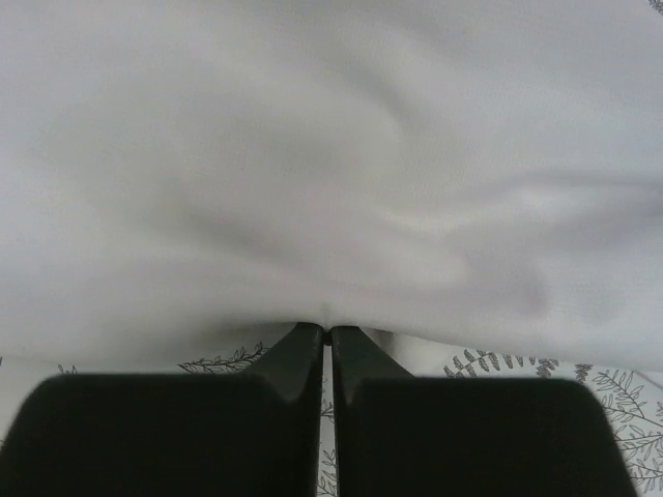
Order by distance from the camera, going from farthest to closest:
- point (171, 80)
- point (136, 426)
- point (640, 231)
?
point (640, 231), point (171, 80), point (136, 426)

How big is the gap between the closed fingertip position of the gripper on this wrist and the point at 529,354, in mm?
80

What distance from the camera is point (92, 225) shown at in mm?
129

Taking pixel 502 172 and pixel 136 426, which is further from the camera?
pixel 502 172

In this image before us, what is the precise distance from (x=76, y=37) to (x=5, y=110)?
3.1 cm

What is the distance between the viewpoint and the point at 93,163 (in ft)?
0.417

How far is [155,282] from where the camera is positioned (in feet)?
0.436

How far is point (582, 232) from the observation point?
0.477 ft

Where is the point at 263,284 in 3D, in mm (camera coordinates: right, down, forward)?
(-23, 10, 137)

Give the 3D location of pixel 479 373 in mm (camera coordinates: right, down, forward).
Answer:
(59, 48, 161)

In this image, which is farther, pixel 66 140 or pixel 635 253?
pixel 635 253

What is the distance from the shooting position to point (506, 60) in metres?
0.129

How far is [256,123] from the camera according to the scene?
0.417ft

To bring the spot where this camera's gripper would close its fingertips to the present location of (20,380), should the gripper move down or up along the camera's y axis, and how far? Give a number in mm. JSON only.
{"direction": "down", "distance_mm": 26}

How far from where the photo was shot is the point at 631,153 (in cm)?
13.9

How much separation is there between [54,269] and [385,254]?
0.354 feet

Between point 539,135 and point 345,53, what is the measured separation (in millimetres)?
70

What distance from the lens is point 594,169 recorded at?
5.50 inches

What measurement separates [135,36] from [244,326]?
0.097 metres

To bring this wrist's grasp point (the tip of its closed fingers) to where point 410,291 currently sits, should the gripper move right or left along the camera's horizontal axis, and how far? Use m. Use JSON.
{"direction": "right", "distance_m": 0.029}

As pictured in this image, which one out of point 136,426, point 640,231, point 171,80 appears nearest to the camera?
point 136,426

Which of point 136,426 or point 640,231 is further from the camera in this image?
point 640,231

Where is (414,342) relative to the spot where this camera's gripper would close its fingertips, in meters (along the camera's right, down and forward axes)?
(0.033, 0.014, 0.004)

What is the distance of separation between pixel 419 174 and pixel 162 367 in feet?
0.367

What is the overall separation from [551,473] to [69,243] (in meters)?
0.142

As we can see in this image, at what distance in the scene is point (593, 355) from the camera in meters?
0.154

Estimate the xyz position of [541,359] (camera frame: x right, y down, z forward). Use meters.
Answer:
(0.085, 0.043, 0.163)
